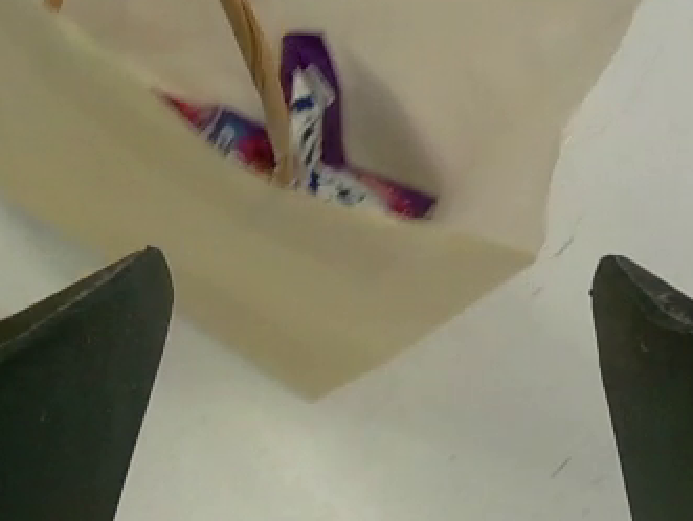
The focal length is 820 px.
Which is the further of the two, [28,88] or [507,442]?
[507,442]

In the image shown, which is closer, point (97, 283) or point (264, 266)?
point (97, 283)

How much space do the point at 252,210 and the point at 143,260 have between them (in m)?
0.122

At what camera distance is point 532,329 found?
0.500 m

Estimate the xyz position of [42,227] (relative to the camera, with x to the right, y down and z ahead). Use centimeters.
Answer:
(-16.5, -1.9, 46.2)

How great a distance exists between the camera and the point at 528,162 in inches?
9.67

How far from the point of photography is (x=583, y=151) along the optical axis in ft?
1.760

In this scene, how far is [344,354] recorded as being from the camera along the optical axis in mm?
367

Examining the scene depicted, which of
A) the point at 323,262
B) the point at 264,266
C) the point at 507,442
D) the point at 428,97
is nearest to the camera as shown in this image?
the point at 323,262

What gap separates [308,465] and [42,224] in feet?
0.639

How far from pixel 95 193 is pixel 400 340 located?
13.9 centimetres

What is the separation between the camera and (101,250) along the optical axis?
17.30 inches

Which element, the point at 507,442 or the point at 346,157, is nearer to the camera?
the point at 346,157

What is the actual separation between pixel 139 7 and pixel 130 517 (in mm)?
258

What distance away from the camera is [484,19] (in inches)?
13.36

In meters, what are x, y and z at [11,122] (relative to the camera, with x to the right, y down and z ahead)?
(-0.131, -0.055, 0.329)

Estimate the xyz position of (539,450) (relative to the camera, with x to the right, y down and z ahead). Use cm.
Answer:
(11.3, 11.0, 48.2)

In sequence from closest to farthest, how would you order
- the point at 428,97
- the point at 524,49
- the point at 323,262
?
1. the point at 323,262
2. the point at 524,49
3. the point at 428,97

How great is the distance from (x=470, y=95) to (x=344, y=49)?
0.072 m

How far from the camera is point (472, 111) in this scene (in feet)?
1.214

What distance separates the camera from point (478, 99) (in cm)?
36.4

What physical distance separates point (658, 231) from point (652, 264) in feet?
0.081

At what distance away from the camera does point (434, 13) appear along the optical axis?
14.06 inches
